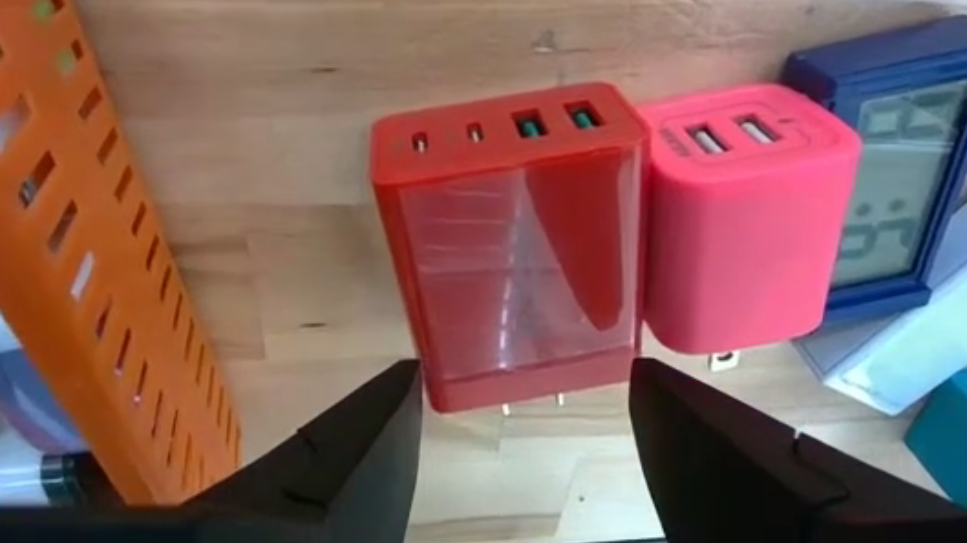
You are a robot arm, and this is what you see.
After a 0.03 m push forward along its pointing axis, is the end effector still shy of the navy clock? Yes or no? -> no
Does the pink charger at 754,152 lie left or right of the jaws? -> right
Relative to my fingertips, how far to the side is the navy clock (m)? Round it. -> 0.06 m to the right
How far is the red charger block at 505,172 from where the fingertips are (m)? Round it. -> 0.04 m
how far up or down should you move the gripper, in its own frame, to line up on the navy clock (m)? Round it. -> 0.05 m up
